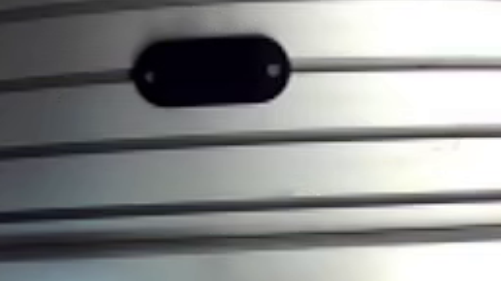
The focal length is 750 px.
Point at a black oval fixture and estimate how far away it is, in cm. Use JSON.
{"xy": [195, 72], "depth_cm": 47.4}
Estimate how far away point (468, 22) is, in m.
0.485
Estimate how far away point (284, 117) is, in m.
0.510
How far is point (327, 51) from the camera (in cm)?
49.1
